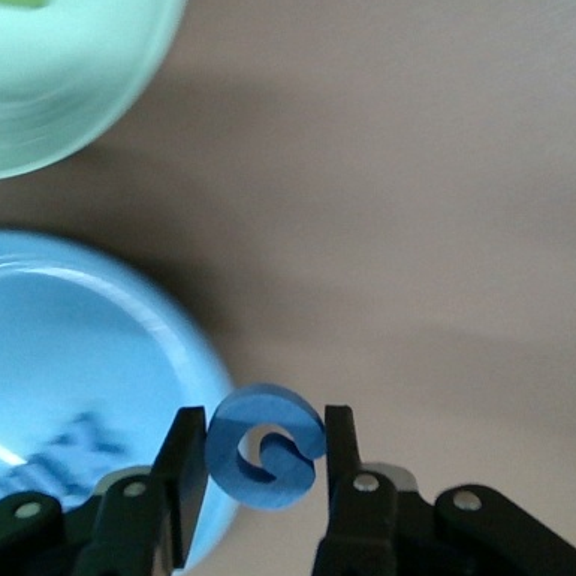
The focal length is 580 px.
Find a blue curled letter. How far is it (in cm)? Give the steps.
Position in the image: (274, 486)
Endpoints: (209, 425), (313, 464)
Size in pixels = √((313 - 209)² + (464 - 425)²) = 111 px
Actual size ≈ 2.9 cm
Depth = focal length · actual size / size in pixels = 580 · 2.9 / 111 = 15.2 cm
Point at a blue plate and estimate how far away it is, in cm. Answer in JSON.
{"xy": [2, 362], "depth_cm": 28.8}
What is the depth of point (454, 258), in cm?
25.2
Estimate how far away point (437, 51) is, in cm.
23.0
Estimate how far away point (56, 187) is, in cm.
26.3
